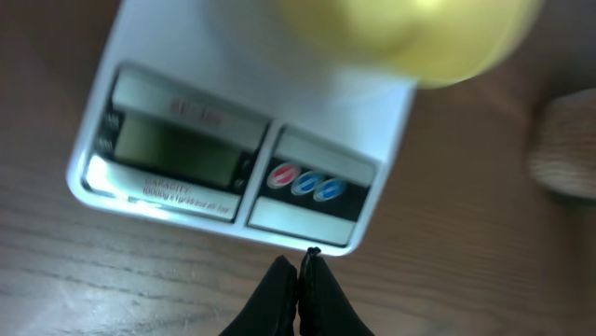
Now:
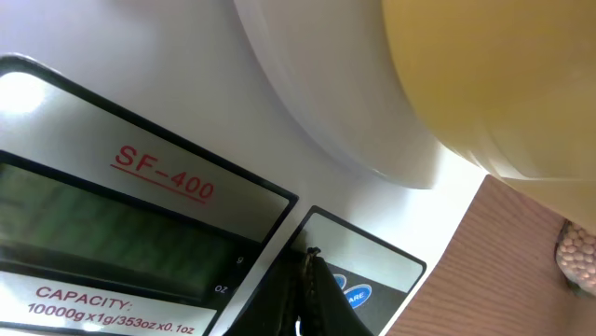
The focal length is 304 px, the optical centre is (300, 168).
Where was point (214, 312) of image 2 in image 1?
[238, 196]
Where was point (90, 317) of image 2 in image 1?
[171, 197]
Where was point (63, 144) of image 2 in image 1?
[148, 101]
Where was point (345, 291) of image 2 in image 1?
[320, 184]
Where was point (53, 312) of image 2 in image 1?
[154, 193]
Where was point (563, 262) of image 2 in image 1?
[537, 173]
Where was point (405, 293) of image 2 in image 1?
[369, 187]
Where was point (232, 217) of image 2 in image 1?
[235, 134]
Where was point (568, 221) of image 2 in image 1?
[532, 138]
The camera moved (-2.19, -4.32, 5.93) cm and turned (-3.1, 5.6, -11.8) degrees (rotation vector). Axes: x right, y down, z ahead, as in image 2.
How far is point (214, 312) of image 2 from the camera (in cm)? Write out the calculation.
In image 1: (238, 196)
Lens distortion: small
Corrected for the turn = (238, 196) rotated by (3.1, -5.6, 11.8) degrees = (204, 163)
Parallax in y = 163 - 312 = -149 px
Pixels from centre = 163 - 168 = -5 px
Depth = (focal length * move down - pixels from centre * move ahead) / parallax = (304 * (-4.32) - (-5) * 5.93) / (-149) = (-1313.28 - (-29.65)) / (-149) = -1283.63 / (-149) = 8.6 cm
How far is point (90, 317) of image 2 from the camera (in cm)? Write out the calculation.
In image 1: (171, 197)
Lens distortion: small
Corrected for the turn = (171, 197) rotated by (3.1, -5.6, 11.8) degrees = (133, 150)
Parallax in y = 150 - 317 = -167 px
Pixels from centre = 150 - 168 = -18 px
Depth = (focal length * move down - pixels from centre * move ahead) / parallax = (304 * (-4.32) - (-18) * 5.93) / (-167) = (-1313.28 - (-106.74)) / (-167) = -1206.54 / (-167) = 7.2 cm
